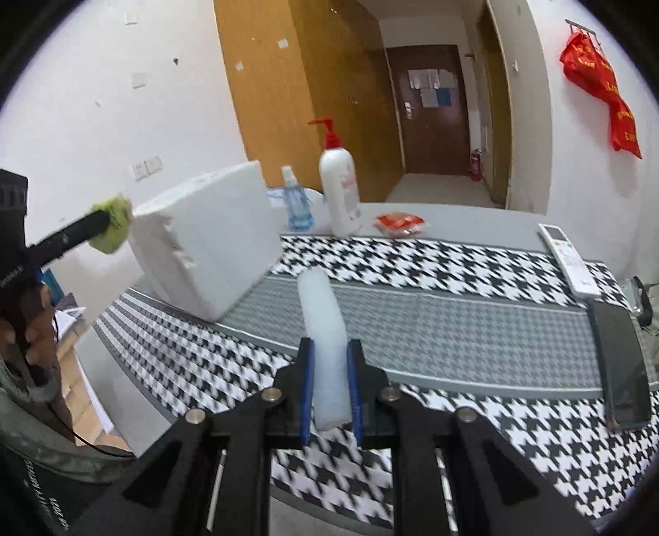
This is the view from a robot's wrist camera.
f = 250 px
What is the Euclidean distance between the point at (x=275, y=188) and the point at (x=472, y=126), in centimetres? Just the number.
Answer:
297.1
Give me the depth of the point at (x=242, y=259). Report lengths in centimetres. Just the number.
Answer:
32.4
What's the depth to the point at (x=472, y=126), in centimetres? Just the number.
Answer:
262.0
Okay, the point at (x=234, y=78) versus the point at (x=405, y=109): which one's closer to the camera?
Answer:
point at (x=234, y=78)
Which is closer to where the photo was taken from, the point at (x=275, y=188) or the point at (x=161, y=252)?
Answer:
point at (x=161, y=252)
